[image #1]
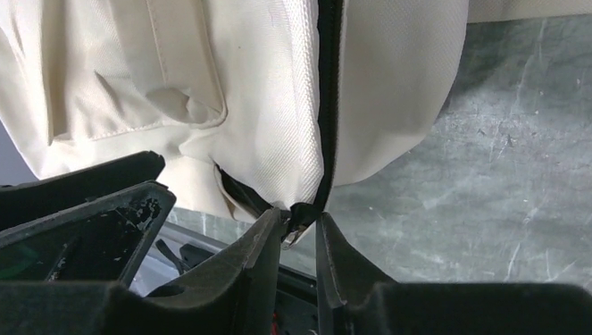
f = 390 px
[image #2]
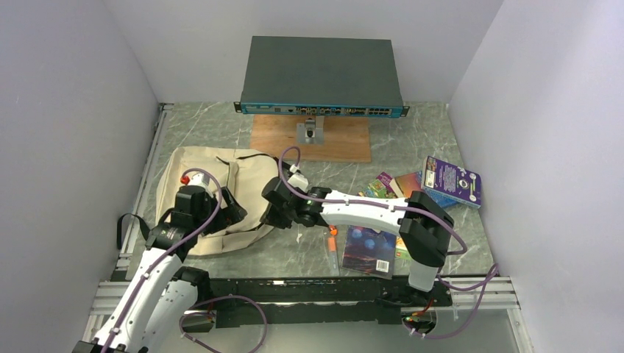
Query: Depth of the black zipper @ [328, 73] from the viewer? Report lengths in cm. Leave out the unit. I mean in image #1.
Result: 12.2
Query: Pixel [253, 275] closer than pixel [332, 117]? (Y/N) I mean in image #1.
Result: Y
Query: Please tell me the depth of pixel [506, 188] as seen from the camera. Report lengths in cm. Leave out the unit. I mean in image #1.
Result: 18.9
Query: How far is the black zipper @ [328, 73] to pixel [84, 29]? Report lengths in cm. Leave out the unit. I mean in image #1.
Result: 17.6
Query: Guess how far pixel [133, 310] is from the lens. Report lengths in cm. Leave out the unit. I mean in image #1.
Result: 3.5
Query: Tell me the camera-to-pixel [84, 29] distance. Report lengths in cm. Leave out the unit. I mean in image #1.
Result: 22.7
